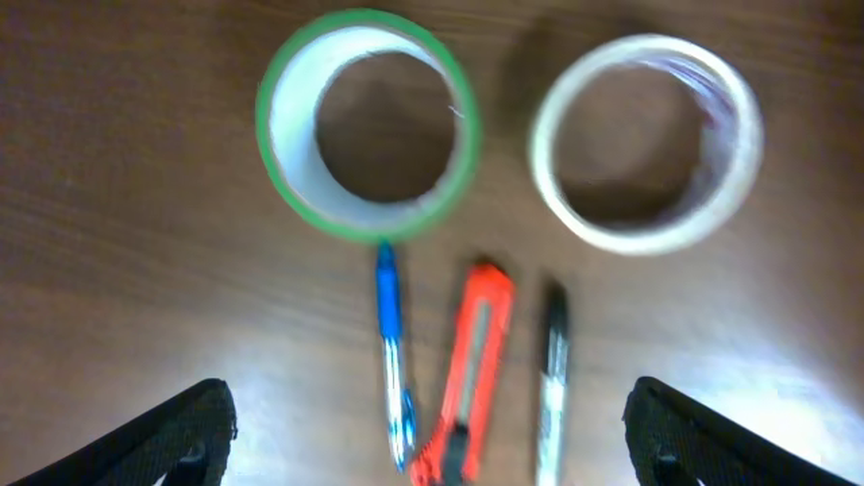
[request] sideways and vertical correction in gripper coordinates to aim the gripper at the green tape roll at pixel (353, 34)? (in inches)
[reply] left: 1.3 inches, up: 2.8 inches
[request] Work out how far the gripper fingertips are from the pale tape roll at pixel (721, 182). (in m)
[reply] 0.171 meters
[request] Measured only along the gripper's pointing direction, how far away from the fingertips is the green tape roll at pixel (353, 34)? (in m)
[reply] 0.126 meters
